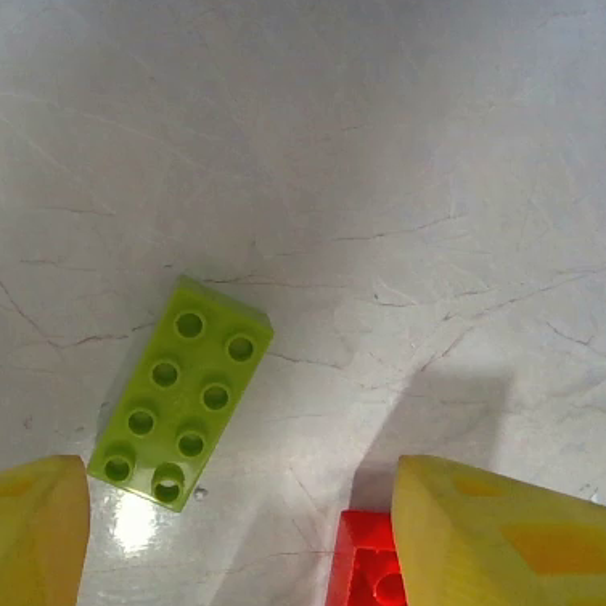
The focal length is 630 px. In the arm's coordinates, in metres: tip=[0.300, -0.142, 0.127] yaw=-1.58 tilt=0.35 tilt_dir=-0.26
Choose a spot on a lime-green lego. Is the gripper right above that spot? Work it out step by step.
Lime-green lego: at (209, 341)
Going straight down, the gripper lands at: (210, 337)
Gap right in the image ≈ -0.001 m
Gap up in the image ≈ -0.001 m
Image right, in the arm's axes = (cos(yaw), sin(yaw)) = (cos(-1.58), sin(-1.58)) = (-0.009, -1.000)
Image up, in the arm's axes = (-sin(yaw), cos(yaw)) = (1.000, -0.009)
Move = gap right × image right + gap up × image up = -0.001 × (-0.009, -1.000) + (-0.001) × (1.000, -0.009) = (-0.001, 0.001) m
Target = tip + move = (0.300, -0.142) + (-0.001, 0.001) = (0.299, -0.141) m
Distance to move = √((-0.001)² + 0.001²) = 0.001 m
Lined up (within 0.02 m)? 0.001 < 0.02, so yes
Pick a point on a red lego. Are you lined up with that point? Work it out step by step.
Red lego: at (367, 590)
Going straight down, the gripper lands at: (210, 337)
Gap right in the image ≈ 0.047 m
Gap up in the image ≈ -0.082 m
Image right, in the arm's axes = (cos(yaw), sin(yaw)) = (cos(-1.58), sin(-1.58)) = (-0.009, -1.000)
Image up, in the arm's axes = (-sin(yaw), cos(yaw)) = (1.000, -0.009)
Move = gap right × image right + gap up × image up = 0.047 × (-0.009, -1.000) + (-0.082) × (1.000, -0.009) = (-0.082, -0.046) m
Target = tip + move = (0.300, -0.142) + (-0.082, -0.046) = (0.218, -0.188) m
Distance to move = √((-0.082)² + (-0.046)²) = 0.094 m
Lined up (within 0.02 m)? 0.094 ≥ 0.02, so no
